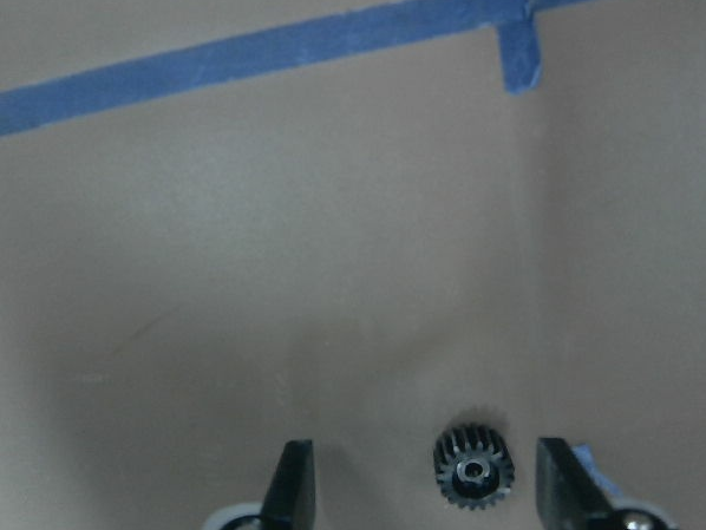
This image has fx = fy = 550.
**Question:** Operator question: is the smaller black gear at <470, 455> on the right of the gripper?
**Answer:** Yes

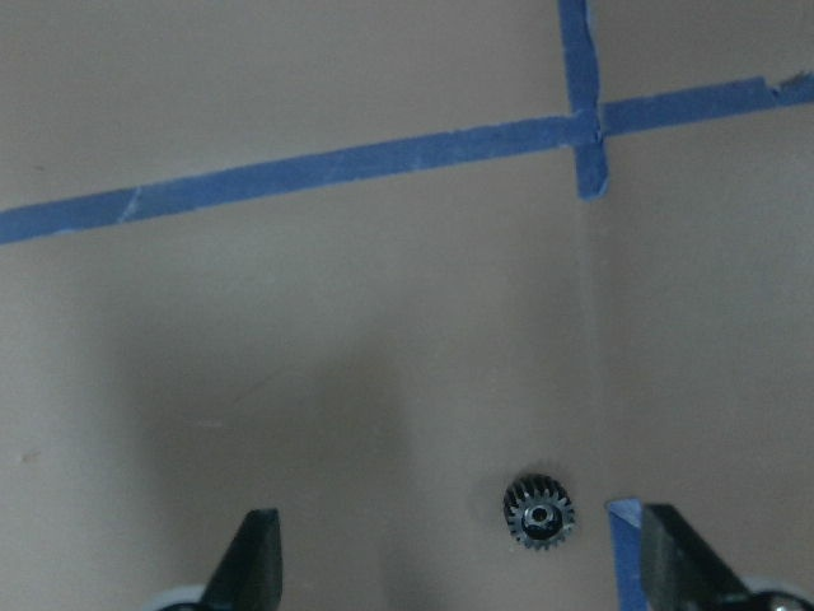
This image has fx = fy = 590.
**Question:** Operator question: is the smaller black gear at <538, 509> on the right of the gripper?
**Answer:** Yes

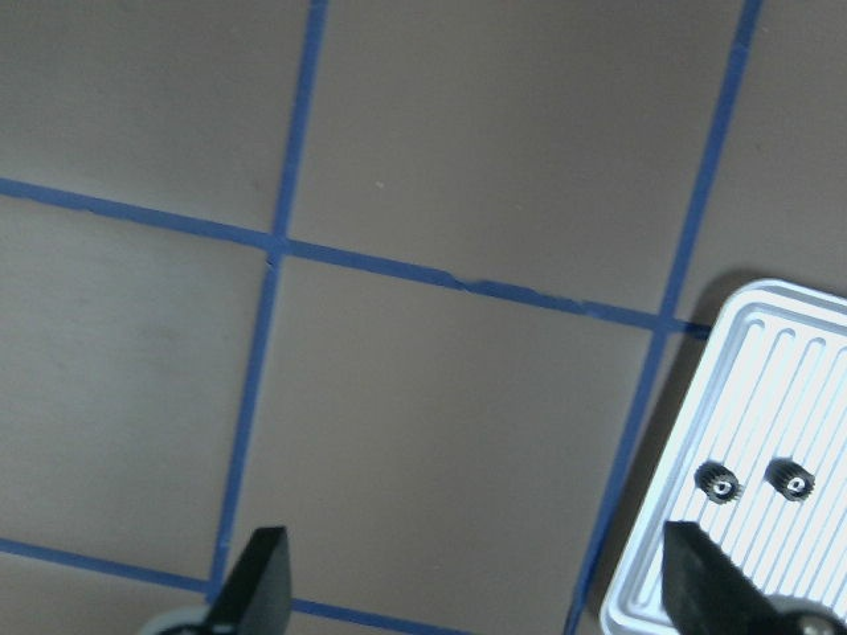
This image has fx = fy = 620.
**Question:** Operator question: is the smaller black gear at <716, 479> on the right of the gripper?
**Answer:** Yes

